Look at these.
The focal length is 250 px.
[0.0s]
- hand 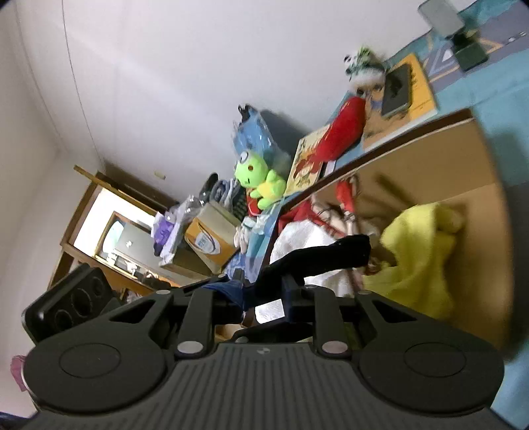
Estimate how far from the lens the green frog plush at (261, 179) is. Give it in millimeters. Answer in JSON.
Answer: {"estimate_mm": 718}
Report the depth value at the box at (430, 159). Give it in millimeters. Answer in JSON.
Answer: {"estimate_mm": 217}
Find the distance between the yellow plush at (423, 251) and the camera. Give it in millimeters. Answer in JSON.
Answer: {"estimate_mm": 196}
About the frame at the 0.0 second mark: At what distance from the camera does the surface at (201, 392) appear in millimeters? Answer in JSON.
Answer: {"estimate_mm": 42}
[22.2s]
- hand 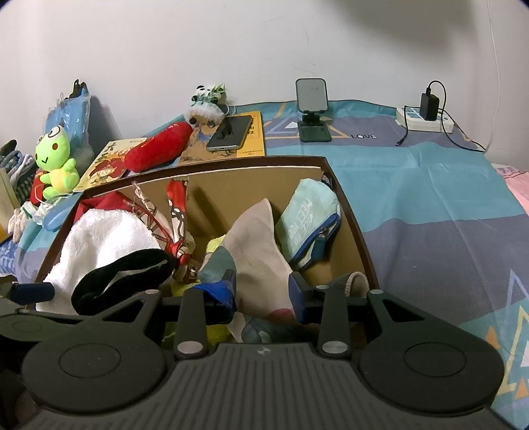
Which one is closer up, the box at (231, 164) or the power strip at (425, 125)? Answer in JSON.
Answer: {"estimate": "box"}
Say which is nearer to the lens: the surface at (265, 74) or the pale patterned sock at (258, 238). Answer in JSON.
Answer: {"estimate": "pale patterned sock at (258, 238)"}
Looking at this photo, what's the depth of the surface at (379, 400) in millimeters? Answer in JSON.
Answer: {"estimate_mm": 36}
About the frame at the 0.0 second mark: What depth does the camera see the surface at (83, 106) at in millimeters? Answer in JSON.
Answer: {"estimate_mm": 1081}
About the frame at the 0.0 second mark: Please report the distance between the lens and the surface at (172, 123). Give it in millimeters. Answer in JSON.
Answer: {"estimate_mm": 1016}
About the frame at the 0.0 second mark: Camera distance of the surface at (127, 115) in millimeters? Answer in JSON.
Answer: {"estimate_mm": 1054}
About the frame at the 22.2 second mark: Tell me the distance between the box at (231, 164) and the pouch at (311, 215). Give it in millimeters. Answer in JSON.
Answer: {"estimate_mm": 109}
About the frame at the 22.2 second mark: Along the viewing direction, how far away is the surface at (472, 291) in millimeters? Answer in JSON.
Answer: {"estimate_mm": 226}
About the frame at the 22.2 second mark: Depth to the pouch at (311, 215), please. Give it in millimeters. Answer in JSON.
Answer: {"estimate_mm": 255}
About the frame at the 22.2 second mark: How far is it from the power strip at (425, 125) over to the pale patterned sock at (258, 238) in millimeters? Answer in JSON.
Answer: {"estimate_mm": 561}
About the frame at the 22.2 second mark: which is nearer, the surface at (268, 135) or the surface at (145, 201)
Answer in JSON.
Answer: {"estimate": "surface at (145, 201)"}
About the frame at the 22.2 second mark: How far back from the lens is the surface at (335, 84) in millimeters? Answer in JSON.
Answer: {"estimate_mm": 562}
